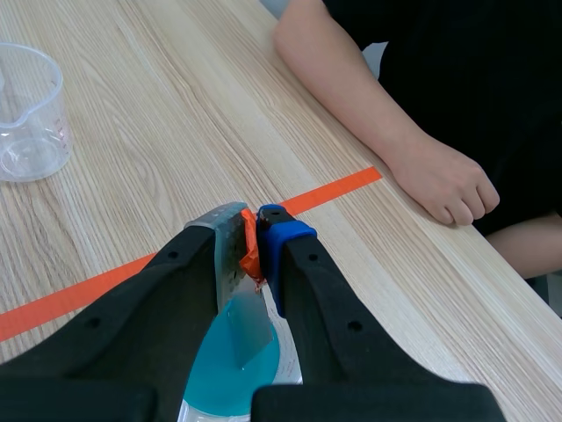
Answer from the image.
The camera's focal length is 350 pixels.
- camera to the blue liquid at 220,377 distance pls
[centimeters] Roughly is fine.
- I'd say 23 centimeters.
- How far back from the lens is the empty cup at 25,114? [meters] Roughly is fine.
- 0.24 meters.
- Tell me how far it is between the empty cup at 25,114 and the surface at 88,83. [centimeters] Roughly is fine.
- Somewhere around 17 centimeters.
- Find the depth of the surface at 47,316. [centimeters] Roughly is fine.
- It's about 25 centimeters away.
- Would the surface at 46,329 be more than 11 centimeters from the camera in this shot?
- Yes.
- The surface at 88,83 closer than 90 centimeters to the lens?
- Yes.
